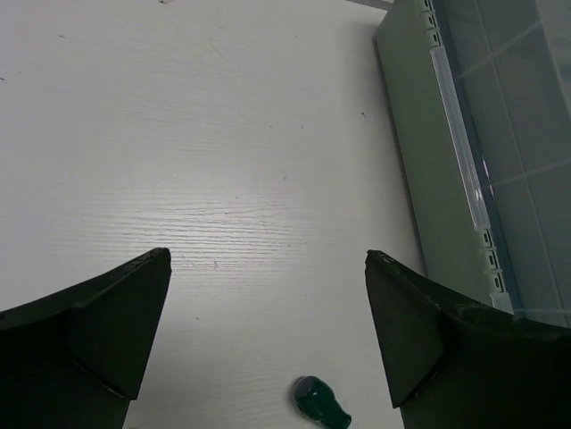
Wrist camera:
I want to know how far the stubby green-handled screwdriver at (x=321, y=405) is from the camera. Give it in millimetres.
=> about 319 mm
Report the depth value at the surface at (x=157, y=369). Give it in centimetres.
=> about 30.6 cm
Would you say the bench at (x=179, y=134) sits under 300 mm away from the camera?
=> nope
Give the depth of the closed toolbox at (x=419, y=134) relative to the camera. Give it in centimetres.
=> about 38.3 cm
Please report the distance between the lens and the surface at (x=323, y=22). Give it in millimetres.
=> about 445 mm
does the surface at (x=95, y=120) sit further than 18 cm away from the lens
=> yep
